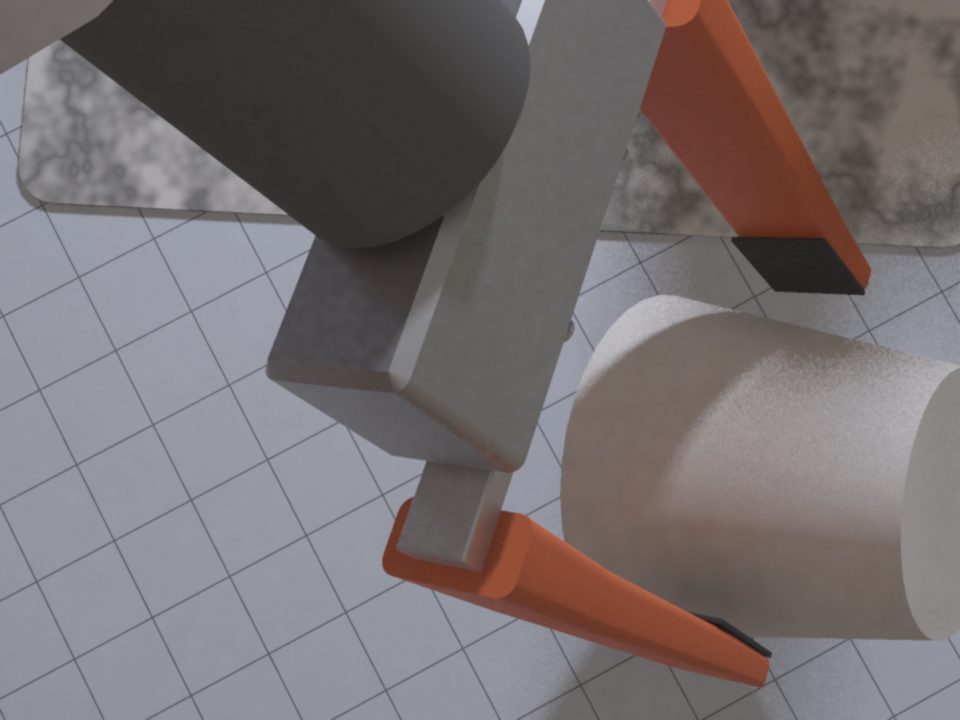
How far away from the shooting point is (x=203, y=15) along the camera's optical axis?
0.173m

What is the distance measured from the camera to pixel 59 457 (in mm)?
423

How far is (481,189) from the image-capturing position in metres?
0.217

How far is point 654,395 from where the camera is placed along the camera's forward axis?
32.7cm

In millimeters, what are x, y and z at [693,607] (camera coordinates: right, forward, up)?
(50, 330, -58)

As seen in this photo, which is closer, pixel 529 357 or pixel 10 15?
pixel 10 15

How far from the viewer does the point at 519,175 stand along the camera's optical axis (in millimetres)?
224

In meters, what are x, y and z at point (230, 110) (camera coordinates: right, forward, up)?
(-0.033, 0.187, 0.033)

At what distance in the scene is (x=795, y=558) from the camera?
30.8cm

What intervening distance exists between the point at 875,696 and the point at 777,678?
2.9cm

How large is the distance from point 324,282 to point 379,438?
3.0 centimetres

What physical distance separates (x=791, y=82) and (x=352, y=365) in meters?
0.267

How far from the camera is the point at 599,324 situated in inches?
16.87

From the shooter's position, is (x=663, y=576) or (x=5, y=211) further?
(x=5, y=211)

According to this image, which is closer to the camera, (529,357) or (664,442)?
(529,357)

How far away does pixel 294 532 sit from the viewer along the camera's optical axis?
0.420m

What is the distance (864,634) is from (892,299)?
14.3cm
